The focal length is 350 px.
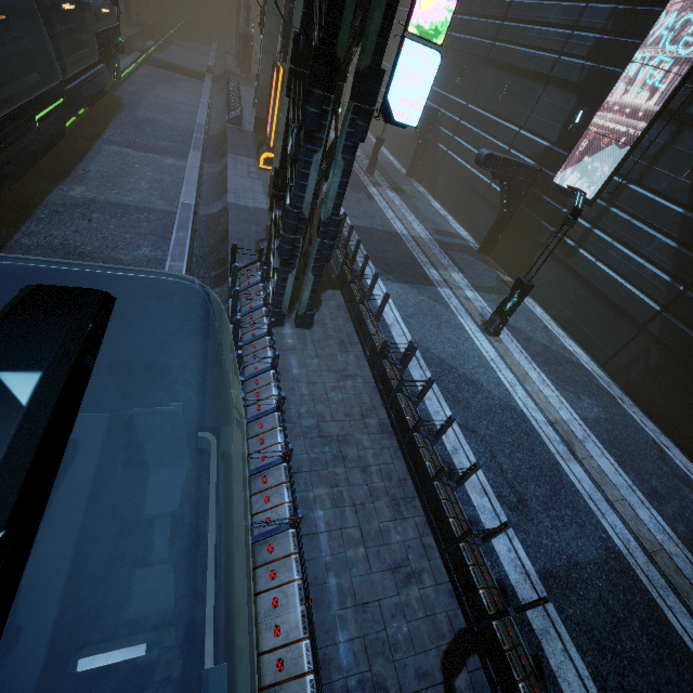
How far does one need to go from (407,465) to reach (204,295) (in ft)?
21.3

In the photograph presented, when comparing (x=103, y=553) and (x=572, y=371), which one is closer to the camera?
(x=103, y=553)

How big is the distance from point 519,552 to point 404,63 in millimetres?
10373

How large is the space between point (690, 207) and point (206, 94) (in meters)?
35.0

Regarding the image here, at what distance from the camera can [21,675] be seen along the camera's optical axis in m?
2.42

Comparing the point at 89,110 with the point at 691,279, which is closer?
the point at 691,279

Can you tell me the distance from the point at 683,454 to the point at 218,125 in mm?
32917

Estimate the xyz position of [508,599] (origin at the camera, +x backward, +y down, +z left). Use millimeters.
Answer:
(-6789, 4954, -3172)

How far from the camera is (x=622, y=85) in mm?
14016

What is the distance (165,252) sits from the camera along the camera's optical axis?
531 inches

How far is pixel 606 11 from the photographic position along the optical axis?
14.7 m

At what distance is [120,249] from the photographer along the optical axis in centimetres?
1287

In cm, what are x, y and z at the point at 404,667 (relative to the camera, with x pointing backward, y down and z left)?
(-557, 516, -93)

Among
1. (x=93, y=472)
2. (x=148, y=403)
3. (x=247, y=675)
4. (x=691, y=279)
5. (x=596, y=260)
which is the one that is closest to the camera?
(x=93, y=472)

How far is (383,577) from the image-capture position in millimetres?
6434

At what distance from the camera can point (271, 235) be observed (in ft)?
36.8

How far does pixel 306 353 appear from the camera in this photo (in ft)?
33.2

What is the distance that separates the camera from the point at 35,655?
250 centimetres

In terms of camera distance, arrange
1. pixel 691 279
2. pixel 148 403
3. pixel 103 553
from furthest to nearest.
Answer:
1. pixel 691 279
2. pixel 148 403
3. pixel 103 553

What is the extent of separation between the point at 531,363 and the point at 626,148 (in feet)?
31.6

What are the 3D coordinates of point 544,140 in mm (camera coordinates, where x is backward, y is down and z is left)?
(-17766, -10576, -10132)

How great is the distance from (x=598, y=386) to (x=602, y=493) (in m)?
5.39

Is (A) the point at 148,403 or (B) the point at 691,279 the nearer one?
(A) the point at 148,403
